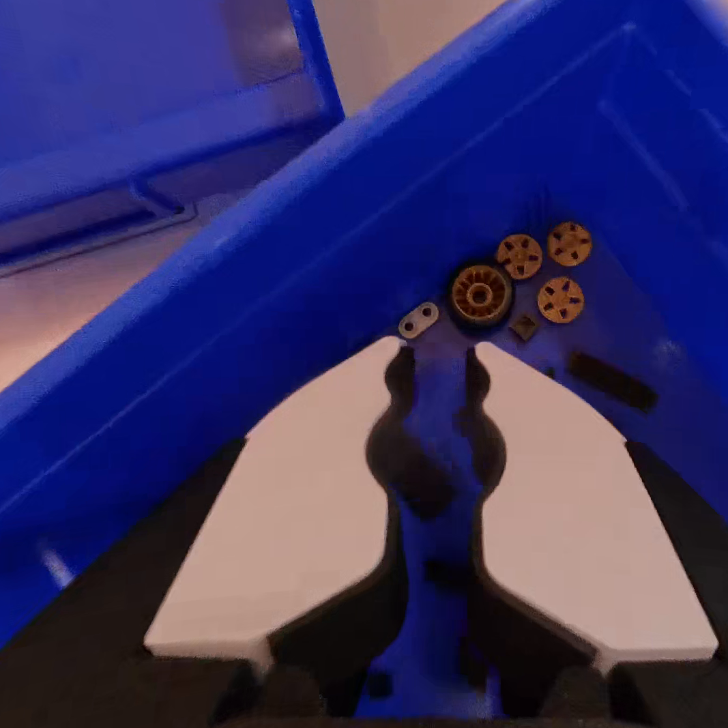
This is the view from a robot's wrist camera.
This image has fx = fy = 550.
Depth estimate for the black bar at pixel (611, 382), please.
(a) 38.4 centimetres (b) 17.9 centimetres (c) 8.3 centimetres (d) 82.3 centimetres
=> (b)
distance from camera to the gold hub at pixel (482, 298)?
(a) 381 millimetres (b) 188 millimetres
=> (b)
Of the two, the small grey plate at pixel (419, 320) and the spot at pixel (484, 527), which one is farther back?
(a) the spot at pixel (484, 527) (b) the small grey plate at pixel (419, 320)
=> (b)
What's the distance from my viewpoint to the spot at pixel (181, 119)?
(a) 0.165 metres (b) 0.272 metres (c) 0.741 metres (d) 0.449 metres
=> (a)
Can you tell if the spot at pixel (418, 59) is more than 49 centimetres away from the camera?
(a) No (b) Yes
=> (a)
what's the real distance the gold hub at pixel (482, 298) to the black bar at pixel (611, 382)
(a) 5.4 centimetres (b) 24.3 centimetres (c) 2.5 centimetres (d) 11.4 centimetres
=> (a)
